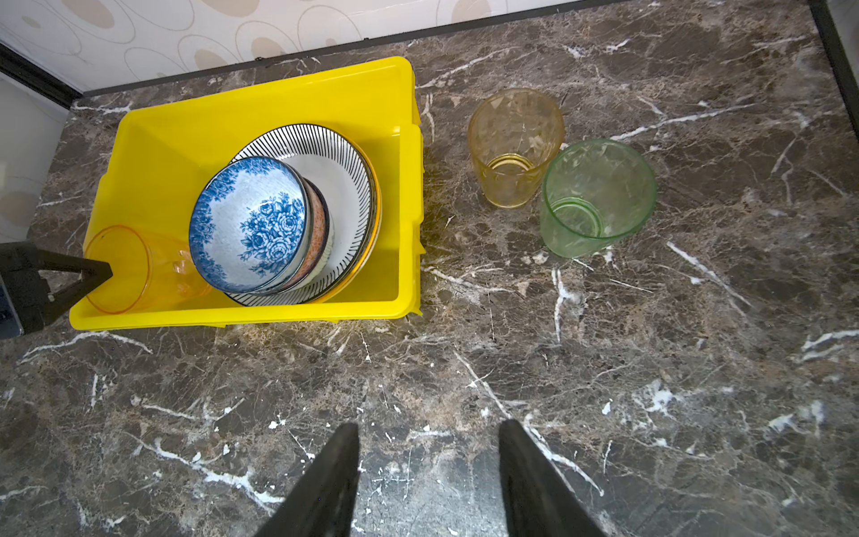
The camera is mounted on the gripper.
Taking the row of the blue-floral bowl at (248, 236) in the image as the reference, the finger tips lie below it.
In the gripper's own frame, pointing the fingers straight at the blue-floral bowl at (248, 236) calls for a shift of 18.0 cm left and 2.6 cm down.
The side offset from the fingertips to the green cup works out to 18.2 cm right.
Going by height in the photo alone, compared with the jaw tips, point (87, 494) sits lower.
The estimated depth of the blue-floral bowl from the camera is 30.8 cm.
